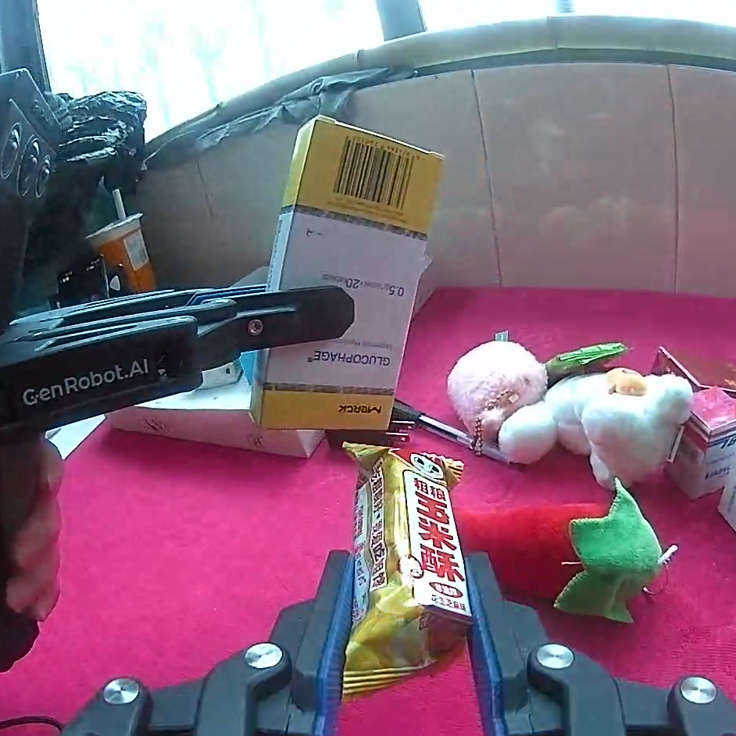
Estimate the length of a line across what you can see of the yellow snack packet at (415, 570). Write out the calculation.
True size ~ 2.6 cm
Edge pixels: (354, 570), (465, 570)
Size in pixels = 465 - 354 = 111 px
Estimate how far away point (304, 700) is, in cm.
7.1
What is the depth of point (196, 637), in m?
0.223
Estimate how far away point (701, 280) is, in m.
0.423
